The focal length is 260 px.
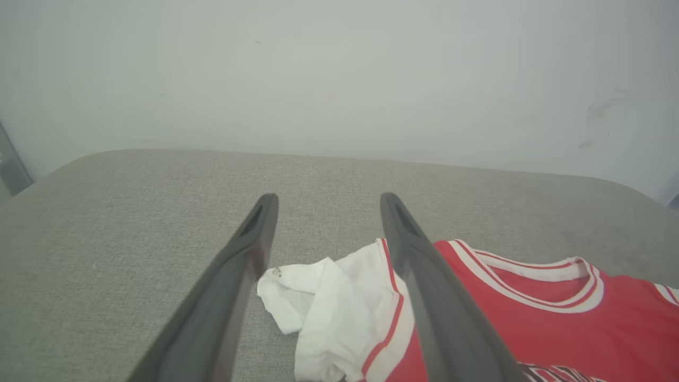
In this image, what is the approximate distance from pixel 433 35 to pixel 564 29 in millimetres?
291

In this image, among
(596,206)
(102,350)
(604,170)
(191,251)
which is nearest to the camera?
(102,350)

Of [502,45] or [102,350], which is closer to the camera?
[102,350]

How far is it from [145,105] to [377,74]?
1.646 ft

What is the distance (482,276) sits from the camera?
24.2 cm

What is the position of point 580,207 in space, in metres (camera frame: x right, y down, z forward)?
(0.387, 0.039, 0.395)

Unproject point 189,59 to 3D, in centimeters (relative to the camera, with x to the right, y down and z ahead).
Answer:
(-29.4, -24.5, 50.4)

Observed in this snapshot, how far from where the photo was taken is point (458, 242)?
27.1 centimetres

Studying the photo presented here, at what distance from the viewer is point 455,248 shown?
0.868ft

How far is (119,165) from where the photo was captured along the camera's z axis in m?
0.379

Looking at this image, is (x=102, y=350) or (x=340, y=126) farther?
(x=340, y=126)

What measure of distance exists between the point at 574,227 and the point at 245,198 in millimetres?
445

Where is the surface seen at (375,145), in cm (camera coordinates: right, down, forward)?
(9.3, -9.2, 62.9)

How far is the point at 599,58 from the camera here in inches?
21.71

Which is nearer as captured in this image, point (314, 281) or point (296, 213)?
point (314, 281)

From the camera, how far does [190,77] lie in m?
0.522

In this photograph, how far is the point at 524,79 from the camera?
569mm

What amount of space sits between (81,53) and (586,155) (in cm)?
122.5

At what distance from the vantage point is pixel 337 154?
0.634 meters

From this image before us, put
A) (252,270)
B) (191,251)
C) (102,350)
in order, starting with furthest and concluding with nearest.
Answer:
(191,251) > (102,350) > (252,270)

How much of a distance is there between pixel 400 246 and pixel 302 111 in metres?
0.534

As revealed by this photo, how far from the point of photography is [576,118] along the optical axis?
2.050 feet

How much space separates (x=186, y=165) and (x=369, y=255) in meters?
0.312
